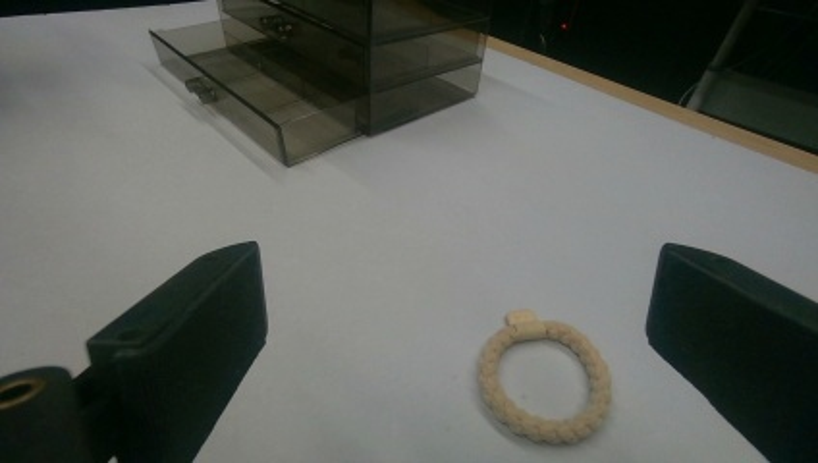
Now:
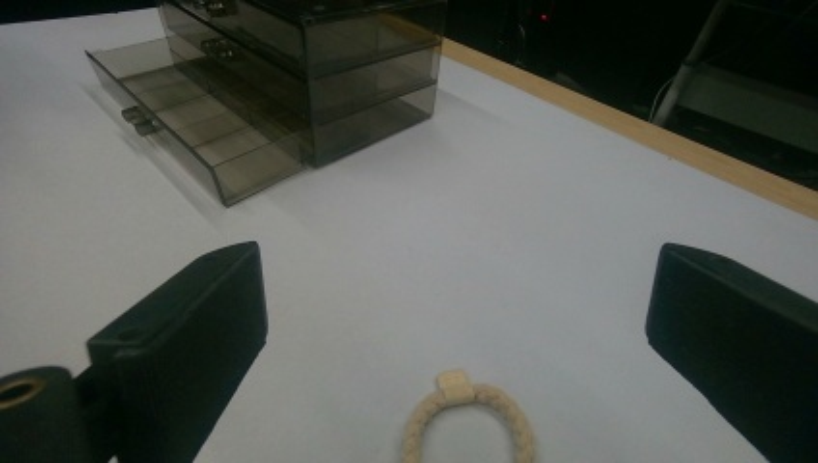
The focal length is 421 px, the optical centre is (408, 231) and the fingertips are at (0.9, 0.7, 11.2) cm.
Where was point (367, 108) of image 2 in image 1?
[420, 80]
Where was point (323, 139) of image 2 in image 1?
[377, 108]
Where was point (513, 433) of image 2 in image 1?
[586, 366]
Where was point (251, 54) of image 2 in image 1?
[311, 26]
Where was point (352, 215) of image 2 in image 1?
[408, 177]
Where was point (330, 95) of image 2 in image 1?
[386, 65]
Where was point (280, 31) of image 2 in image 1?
[341, 3]
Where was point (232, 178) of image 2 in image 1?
[291, 142]
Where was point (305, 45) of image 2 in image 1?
[370, 9]
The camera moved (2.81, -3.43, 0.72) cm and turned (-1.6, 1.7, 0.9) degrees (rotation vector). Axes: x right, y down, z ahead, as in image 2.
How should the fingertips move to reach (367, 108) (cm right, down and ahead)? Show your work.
Same point in image 1: (420, 80)
Lens distortion: small
With the camera's turn undone = (420, 80) rotated by (1.6, -1.7, -0.9) degrees = (405, 67)
Disparity in y = 67 − 108 = -41 px
Pixels from centre = 67 − 231 = -164 px
Depth = (focal length × move down − pixels from centre × move ahead) ÷ disparity = (421 × (-3.43) − (-164) × 0.72) ÷ (-41) = (-1444.03 − (-118.08)) ÷ (-41) = -1325.95 ÷ (-41) = 32.3 cm
Right of the camera = (x − centre x) × depth ÷ focal length = (367 − 408) × 32.3 ÷ 421 = -3.1 cm
Down from the camera = (y − centre y) × depth ÷ focal length = (108 − 231) × 32.3 ÷ 421 = -9.4 cm
Offset = (right, down, depth) − fingertips = (-3.1, -9.4, 32.3) − (0.9, 0.7, 11.2) = (-4.0, -10.1, 21.1) cm
If I closed now, would that point be between the fingertips? no
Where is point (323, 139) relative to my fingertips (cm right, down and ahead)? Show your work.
Same point in image 1: (377, 108)
Lens distortion: small
With the camera's turn undone = (377, 108) rotated by (1.6, -1.7, -0.9) degrees = (362, 95)
Disparity in y = 95 − 139 = -44 px
Pixels from centre = 95 − 231 = -136 px
Depth = (focal length × move down − pixels from centre × move ahead) ÷ disparity = (421 × (-3.43) − (-136) × 0.72) ÷ (-44) = (-1444.03 − (-97.92)) ÷ (-44) = -1346.11 ÷ (-44) = 30.6 cm
Right of the camera = (x − centre x) × depth ÷ focal length = (323 − 408) × 30.6 ÷ 421 = -6.2 cm
Down from the camera = (y − centre y) × depth ÷ focal length = (139 − 231) × 30.6 ÷ 421 = -6.7 cm
Offset = (right, down, depth) − fingertips = (-6.2, -6.7, 30.6) − (0.9, 0.7, 11.2) = (-7.1, -7.4, 19.4) cm
If I closed now, would that point be between the fingertips? no
